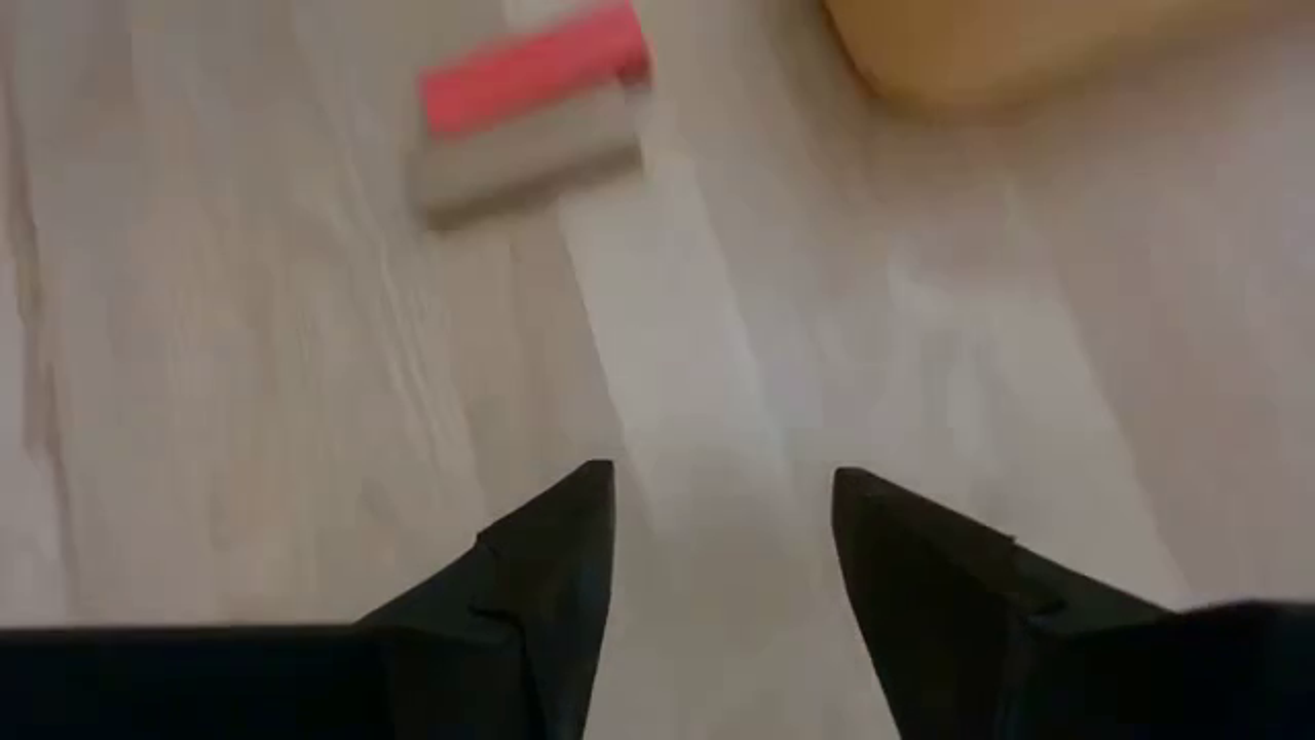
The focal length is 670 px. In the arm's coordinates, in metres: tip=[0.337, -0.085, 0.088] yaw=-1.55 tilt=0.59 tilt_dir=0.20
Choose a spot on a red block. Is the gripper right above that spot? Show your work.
Red block: pixel (537, 68)
Where the gripper would land: (733, 504)
Gap right in the image ≈ -0.061 m
Gap up in the image ≈ 0.140 m
Image right, in the arm's axes = (cos(yaw), sin(yaw)) = (cos(-1.55), sin(-1.55)) = (0.021, -1.000)
Image up, in the arm's axes = (-sin(yaw), cos(yaw)) = (1.000, 0.021)
Move = gap right × image right + gap up × image up = -0.061 × (0.021, -1.000) + 0.140 × (1.000, 0.021) = (0.139, 0.064) m
New position = tip + move = (0.337, -0.085) + (0.139, 0.064) = (0.476, -0.021) m
Length of the move = √(0.139² + 0.064²) = 0.153 m
Lined up (within 0.02 m)? 0.153 ≥ 0.02, so no
